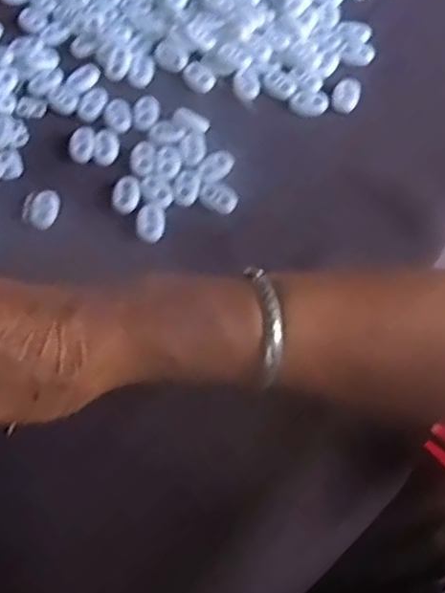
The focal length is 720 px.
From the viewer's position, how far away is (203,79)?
45.0 centimetres

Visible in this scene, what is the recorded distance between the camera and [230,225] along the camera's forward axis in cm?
41.1

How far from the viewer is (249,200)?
418 mm

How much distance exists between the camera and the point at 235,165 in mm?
425

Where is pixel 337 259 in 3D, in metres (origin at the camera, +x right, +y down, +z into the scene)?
(0.064, -0.021, 0.407)

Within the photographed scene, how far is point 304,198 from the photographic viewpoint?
424 mm

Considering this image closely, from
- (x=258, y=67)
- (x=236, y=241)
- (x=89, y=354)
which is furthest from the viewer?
(x=258, y=67)

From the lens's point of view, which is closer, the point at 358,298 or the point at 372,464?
the point at 358,298

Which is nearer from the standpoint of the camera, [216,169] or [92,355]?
[92,355]

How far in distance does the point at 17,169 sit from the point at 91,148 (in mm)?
46

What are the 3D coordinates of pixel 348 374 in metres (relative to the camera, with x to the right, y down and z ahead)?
(0.055, 0.033, 0.321)

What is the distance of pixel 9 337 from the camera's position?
291mm

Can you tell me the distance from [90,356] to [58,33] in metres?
0.266

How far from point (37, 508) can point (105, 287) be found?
145 mm

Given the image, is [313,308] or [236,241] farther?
[236,241]

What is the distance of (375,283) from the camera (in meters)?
0.327

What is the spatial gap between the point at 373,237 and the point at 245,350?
13.6 centimetres

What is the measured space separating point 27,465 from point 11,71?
0.245m

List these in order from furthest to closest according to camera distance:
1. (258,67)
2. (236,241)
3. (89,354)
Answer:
(258,67), (236,241), (89,354)

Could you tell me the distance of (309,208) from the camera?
42.2cm

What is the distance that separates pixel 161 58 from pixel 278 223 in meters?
0.139

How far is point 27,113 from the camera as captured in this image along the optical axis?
442 mm

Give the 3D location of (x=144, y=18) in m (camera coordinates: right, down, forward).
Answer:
(-0.052, -0.185, 0.465)
